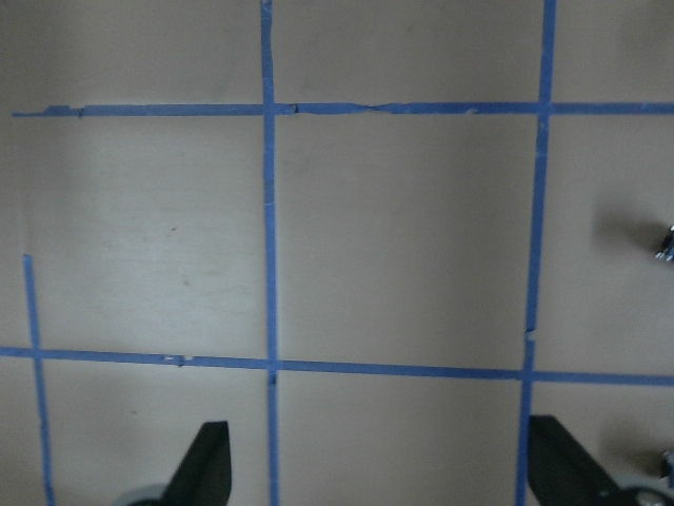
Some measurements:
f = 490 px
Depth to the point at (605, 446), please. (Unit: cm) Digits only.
46.1
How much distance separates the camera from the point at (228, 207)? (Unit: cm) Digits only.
46.3
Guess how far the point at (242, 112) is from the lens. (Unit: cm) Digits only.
44.8
